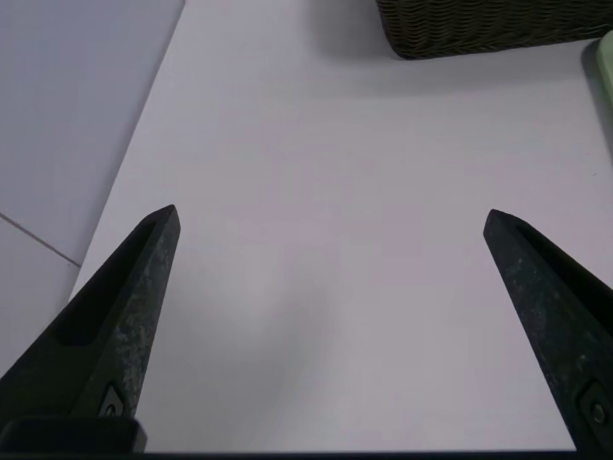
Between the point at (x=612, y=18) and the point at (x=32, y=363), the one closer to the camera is the point at (x=32, y=363).
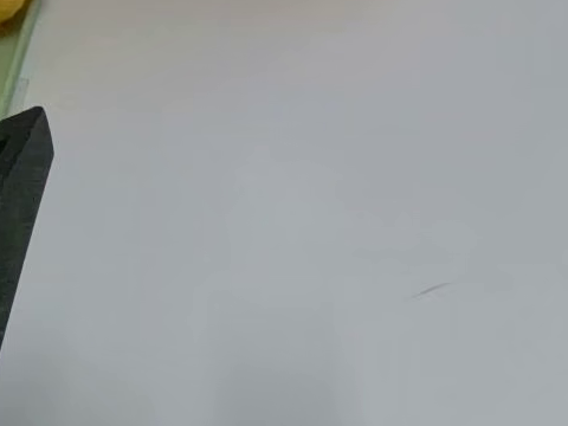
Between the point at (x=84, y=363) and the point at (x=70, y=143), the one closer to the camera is the point at (x=84, y=363).
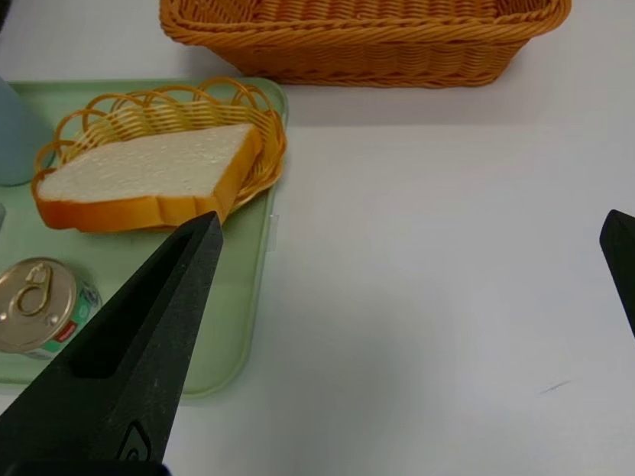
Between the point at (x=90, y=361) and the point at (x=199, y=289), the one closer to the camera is the point at (x=90, y=361).
